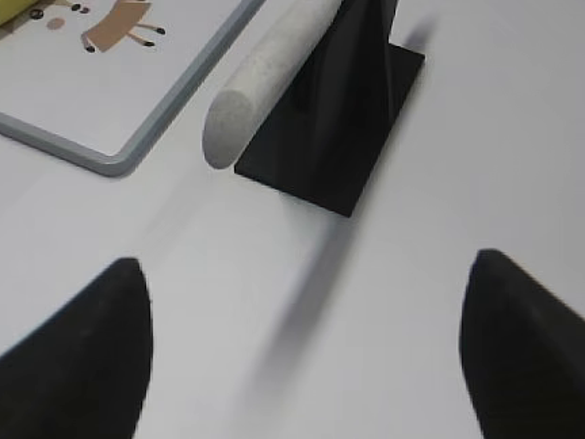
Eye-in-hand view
Tell me how far into the scene point (517,388) sits, measured from the camera. Answer in a sentence.
Answer:
In this image, the depth of point (517,388) is roughly 3.9 in.
What's the depth of point (509,394) in this frame? Answer in a sentence.
Answer:
Relative to the camera, point (509,394) sits at a depth of 4.0 in.
What depth would a depth sensor at the camera report for point (241,329)? Answer in a sentence.
Answer:
From the lens, point (241,329) is about 13.9 in away.
